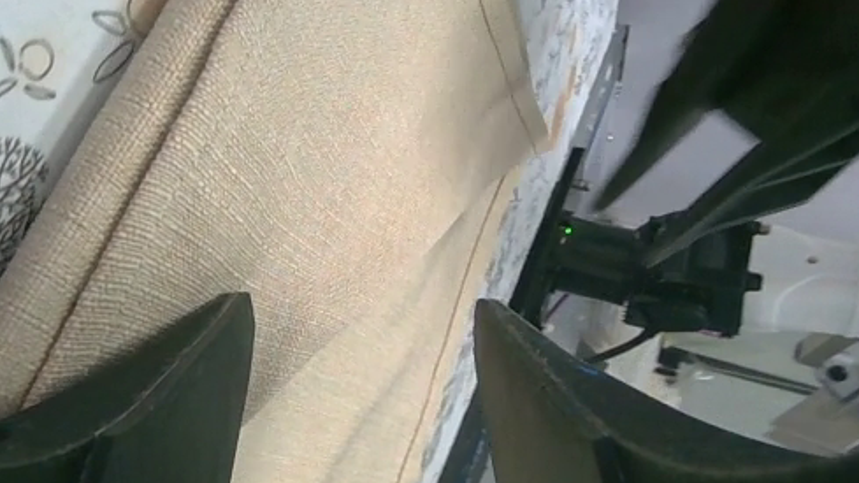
Question: How far must you still advance to be level with the cloth seen at (306, 143) in meters?
Answer: 0.036

Question: Before grasping the cloth seen at (306, 143), should you move the gripper right?
Answer: nope

